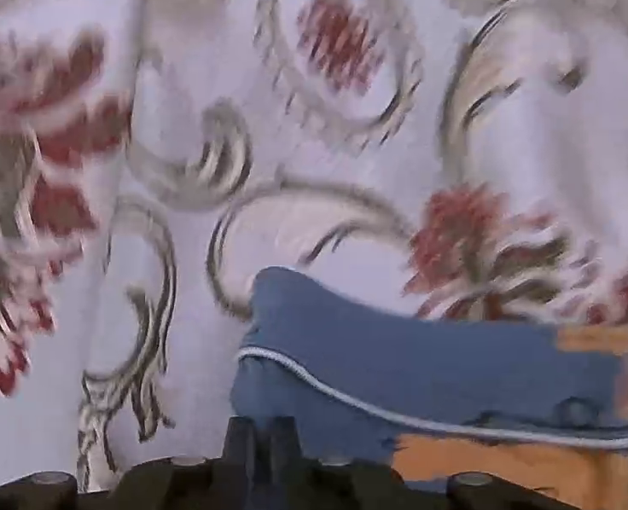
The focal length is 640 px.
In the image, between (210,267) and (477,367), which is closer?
(477,367)

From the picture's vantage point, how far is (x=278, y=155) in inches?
8.94

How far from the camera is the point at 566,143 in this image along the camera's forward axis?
0.202 m

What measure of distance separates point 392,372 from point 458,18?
13.1 centimetres

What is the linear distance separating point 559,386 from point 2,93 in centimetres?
24.2

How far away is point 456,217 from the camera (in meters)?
0.210

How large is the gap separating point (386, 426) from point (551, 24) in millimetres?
152

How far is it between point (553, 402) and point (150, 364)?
126 mm

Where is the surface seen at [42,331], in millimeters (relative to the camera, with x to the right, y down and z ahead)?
(-100, 28, 218)

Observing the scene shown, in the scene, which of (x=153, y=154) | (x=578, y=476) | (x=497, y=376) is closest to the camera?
(x=578, y=476)

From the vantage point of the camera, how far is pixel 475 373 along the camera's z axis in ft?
0.605

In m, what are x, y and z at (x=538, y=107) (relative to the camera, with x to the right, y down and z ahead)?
(0.077, -0.050, 0.205)

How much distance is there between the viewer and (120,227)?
8.12 inches

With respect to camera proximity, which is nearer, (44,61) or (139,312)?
(139,312)

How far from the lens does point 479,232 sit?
20.5 cm

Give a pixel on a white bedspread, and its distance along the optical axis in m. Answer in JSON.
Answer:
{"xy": [50, 391], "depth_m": 0.210}

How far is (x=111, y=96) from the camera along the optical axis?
9.38 inches

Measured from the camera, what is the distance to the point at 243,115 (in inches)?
8.87
